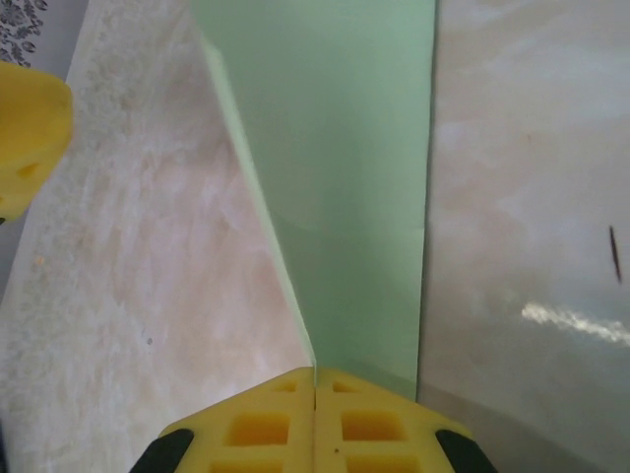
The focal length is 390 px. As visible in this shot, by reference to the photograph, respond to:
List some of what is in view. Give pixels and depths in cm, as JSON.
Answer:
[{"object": "paper plane", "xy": [345, 177], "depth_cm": 11.3}]

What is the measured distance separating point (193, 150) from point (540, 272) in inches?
6.56

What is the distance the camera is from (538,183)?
8.1 centimetres

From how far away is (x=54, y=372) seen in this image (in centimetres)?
27.5

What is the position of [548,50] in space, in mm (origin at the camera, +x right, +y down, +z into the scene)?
(52, -42, 85)

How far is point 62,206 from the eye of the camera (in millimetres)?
360

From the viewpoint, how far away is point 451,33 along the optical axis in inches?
4.08

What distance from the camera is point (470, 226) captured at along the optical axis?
0.293 ft

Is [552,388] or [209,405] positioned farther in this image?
[209,405]

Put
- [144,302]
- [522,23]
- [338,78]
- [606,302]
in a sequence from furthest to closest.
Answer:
[144,302]
[338,78]
[522,23]
[606,302]

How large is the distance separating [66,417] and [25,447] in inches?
3.34

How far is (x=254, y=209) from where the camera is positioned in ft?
0.49

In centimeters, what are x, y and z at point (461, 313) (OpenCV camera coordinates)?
(3.3, 1.6, 8.7)

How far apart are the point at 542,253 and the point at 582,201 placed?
12mm

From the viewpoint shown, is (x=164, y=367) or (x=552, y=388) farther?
(x=164, y=367)

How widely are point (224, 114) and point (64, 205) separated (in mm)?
261

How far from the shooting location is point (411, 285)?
0.313 ft

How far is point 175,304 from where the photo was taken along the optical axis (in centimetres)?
17.5
